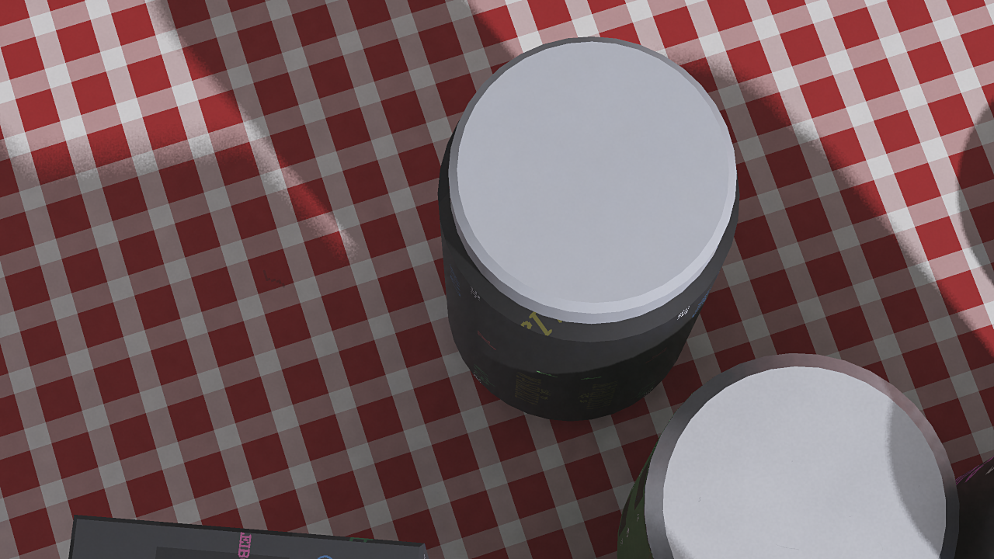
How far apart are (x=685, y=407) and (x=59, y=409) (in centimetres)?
20.2

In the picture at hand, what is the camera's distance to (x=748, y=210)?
603 mm

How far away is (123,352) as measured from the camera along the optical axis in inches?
23.30

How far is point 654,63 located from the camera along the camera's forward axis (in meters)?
0.47

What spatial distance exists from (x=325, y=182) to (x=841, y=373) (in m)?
0.19

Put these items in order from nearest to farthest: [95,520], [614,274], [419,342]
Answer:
[95,520]
[614,274]
[419,342]

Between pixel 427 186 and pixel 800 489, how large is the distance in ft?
0.58

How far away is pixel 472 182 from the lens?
459 millimetres

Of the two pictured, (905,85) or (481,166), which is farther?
(905,85)

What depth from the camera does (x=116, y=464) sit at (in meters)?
0.58

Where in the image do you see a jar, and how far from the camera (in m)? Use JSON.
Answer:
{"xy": [583, 224], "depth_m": 0.457}

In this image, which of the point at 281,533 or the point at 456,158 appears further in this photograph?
the point at 456,158

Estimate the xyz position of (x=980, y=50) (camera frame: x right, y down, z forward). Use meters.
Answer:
(0.146, -0.069, 0.615)

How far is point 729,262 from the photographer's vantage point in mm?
599

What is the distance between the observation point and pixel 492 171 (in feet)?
1.51

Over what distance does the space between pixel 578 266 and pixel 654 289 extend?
0.02m

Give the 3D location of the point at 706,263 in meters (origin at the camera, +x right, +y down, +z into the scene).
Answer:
(0.048, -0.004, 0.463)

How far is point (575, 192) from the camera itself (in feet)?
1.50
